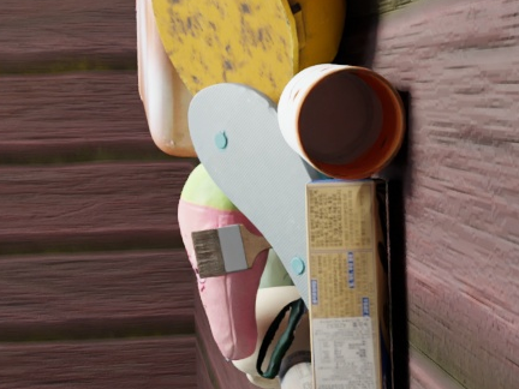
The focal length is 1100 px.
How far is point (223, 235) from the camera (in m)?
1.062
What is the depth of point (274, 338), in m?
1.152
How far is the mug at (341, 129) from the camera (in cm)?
84.5
